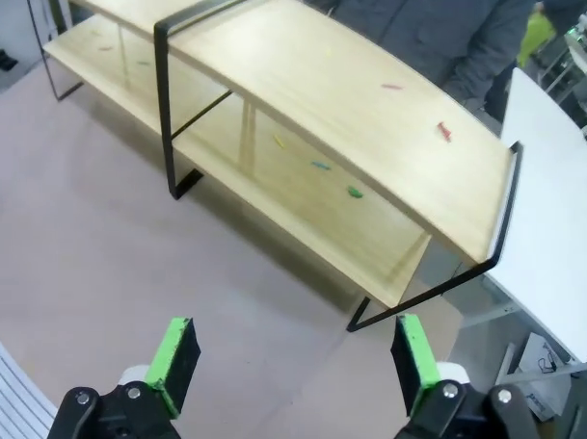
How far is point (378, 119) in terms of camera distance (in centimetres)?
33.9

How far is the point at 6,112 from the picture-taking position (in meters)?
0.61

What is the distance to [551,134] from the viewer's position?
1107mm

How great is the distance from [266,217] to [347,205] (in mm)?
122

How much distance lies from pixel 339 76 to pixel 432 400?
13.53 inches

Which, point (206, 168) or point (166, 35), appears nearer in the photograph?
point (166, 35)

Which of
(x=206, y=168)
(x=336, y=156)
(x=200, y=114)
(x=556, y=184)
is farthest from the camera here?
(x=556, y=184)

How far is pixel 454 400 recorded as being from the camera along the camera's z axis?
0.08 metres

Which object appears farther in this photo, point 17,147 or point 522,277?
point 522,277

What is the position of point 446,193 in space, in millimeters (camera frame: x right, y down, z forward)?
(150, -26, 318)

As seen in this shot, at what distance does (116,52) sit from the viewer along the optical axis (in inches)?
21.39

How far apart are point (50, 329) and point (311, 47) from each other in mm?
582

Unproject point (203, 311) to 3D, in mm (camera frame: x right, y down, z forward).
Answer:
(-147, 151, 546)

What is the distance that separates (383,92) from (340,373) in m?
0.45

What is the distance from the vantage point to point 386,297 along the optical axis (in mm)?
453

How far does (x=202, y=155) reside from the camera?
0.48m

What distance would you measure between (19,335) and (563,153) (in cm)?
173.5

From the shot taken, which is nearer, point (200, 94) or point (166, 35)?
point (166, 35)

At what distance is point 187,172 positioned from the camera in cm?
65.0

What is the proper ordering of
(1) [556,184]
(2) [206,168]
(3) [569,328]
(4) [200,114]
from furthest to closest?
(1) [556,184]
(3) [569,328]
(4) [200,114]
(2) [206,168]

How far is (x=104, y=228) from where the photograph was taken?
562 millimetres

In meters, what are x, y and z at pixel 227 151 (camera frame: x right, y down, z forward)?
(-0.096, -0.100, 0.497)

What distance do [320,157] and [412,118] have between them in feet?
0.65
